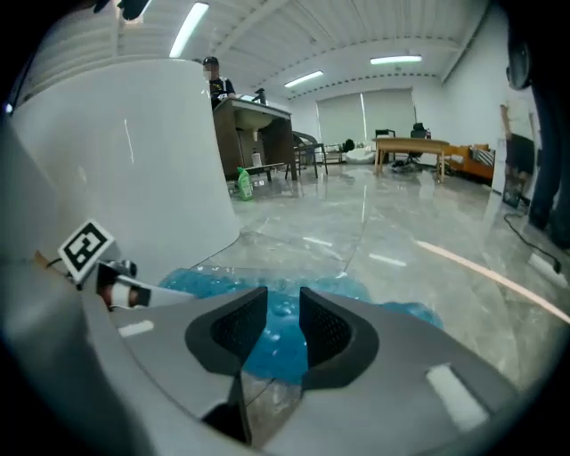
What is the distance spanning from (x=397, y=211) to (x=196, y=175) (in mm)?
726

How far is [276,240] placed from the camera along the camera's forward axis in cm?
41.1

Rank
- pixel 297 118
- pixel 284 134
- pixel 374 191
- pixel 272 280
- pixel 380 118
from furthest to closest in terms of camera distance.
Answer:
pixel 297 118, pixel 380 118, pixel 284 134, pixel 374 191, pixel 272 280

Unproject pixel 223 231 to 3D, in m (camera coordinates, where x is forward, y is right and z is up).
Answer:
(0.391, -0.186, -0.021)

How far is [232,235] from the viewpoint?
0.418 m

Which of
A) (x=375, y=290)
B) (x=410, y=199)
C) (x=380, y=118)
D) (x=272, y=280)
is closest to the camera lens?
(x=375, y=290)

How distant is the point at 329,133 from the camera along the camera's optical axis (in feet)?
14.054

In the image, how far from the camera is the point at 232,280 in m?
0.267

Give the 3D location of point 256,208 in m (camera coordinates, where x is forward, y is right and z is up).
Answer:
(0.722, -0.152, 0.084)

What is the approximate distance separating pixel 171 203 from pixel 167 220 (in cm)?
4.1

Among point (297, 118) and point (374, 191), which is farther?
point (297, 118)

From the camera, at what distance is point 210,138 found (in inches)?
12.22

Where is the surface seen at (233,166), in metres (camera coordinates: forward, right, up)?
(0.973, -0.399, 0.449)

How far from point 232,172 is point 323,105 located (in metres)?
5.229

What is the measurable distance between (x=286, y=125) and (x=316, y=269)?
1.513 metres

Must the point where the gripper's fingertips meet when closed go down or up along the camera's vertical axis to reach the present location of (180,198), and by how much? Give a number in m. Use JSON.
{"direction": "up", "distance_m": 0.117}

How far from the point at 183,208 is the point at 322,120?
572.5cm

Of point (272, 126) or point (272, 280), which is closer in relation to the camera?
point (272, 280)

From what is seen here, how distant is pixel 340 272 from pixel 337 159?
5.119m

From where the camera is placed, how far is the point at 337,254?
1.026ft

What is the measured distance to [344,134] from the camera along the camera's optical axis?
157.57 inches

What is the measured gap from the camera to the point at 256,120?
1.025 metres

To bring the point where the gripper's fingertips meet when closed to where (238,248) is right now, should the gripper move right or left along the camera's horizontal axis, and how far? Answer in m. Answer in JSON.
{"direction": "left", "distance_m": 0.133}

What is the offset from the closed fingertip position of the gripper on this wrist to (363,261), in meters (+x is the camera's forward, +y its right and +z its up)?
(0.168, 0.185, -0.031)

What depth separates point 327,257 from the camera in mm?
308

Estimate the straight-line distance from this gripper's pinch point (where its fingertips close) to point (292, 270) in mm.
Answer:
187
